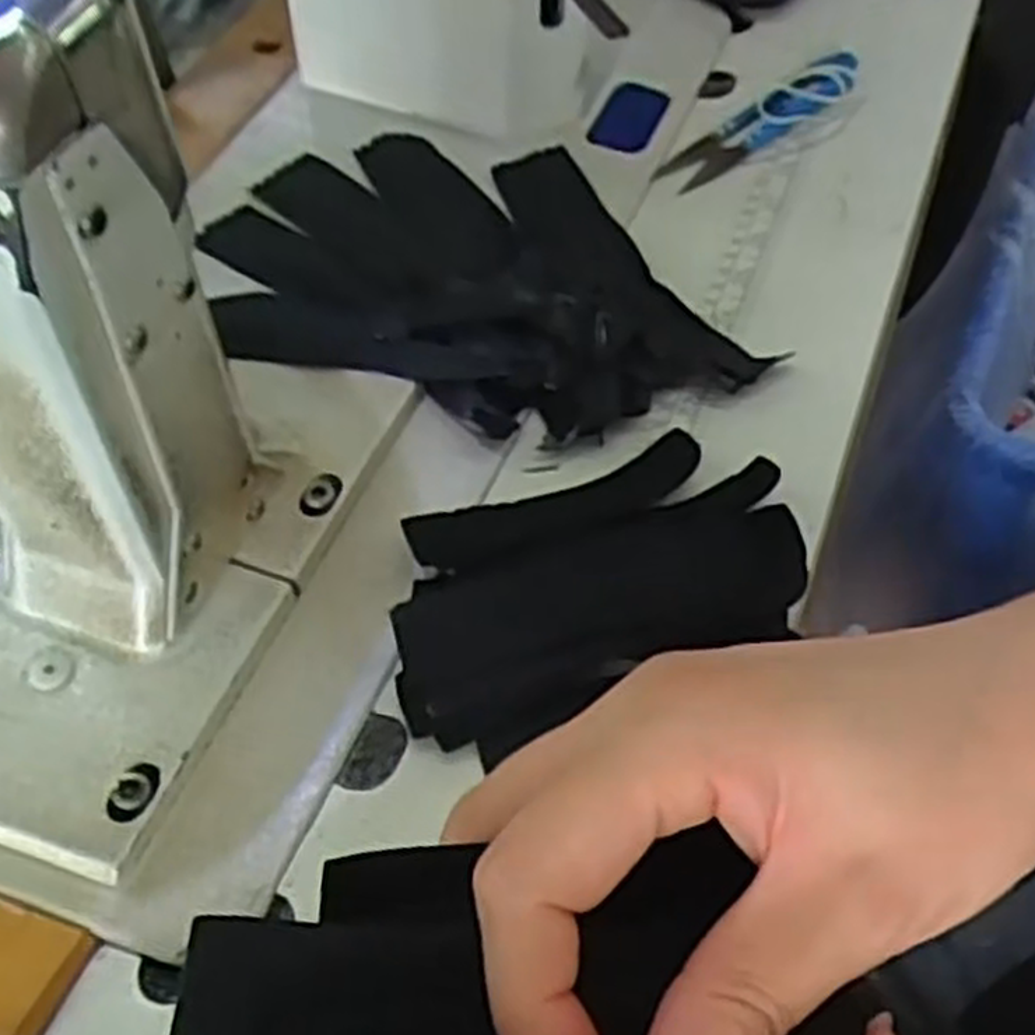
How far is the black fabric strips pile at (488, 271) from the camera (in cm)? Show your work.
Edges: (209, 304), (778, 360)
Actual size ≈ 22.1 cm
Size in the image = √((778 − 209)² + (360 − 304)²) = 572 px
Focal length ≈ 1080 px
Distance = focal length × actual size ÷ size in the image = 1080 × 22.1 ÷ 572 = 41.7 cm
